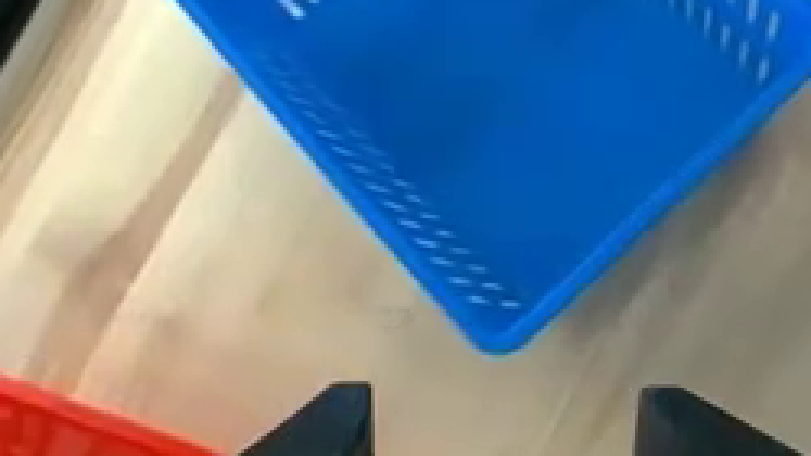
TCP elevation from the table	0.192 m
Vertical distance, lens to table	0.300 m
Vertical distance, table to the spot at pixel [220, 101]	0.000 m
